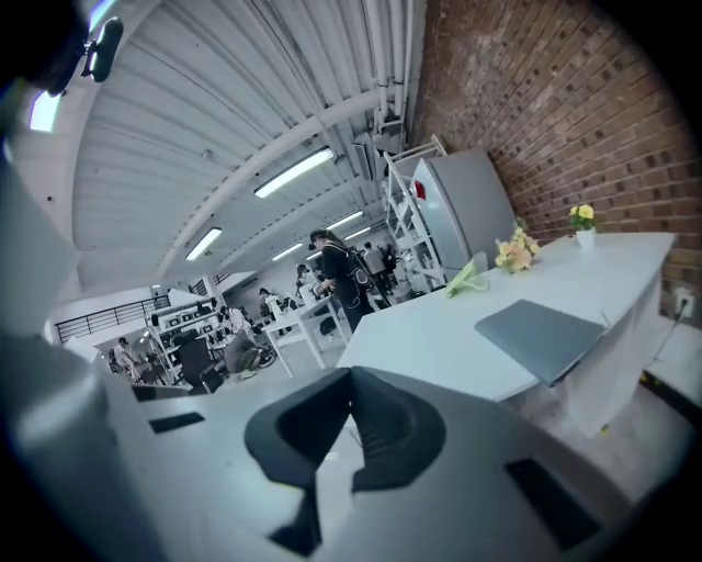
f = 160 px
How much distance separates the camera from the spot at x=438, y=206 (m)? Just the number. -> 1.09
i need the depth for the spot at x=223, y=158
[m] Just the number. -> 1.48
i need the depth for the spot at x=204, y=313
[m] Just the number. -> 3.30
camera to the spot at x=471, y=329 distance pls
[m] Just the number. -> 0.34
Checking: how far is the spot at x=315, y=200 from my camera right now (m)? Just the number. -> 3.60
